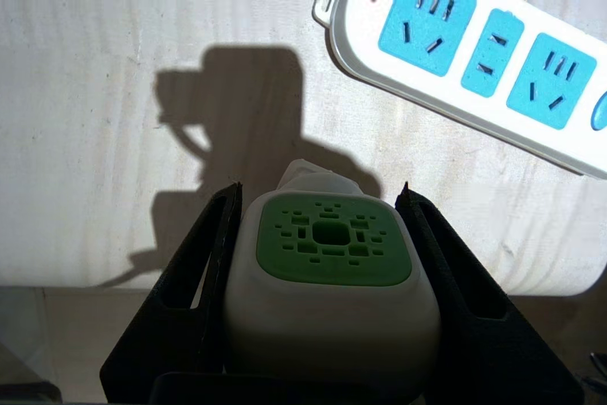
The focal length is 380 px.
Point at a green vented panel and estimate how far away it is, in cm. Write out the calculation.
Location: (329, 269)
Endpoints: (257, 235), (404, 243)
Size in the image = √((404 − 257)² + (243 − 235)²) = 147 px
True size ≈ 3.4 cm
Distance = focal length × true size / size in the image = 380 × 3.4 / 147 = 8.8 cm
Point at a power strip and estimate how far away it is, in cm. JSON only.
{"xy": [493, 80], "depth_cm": 16.8}
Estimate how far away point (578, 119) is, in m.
0.179
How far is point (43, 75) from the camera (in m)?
0.175
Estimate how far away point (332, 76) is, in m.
0.188
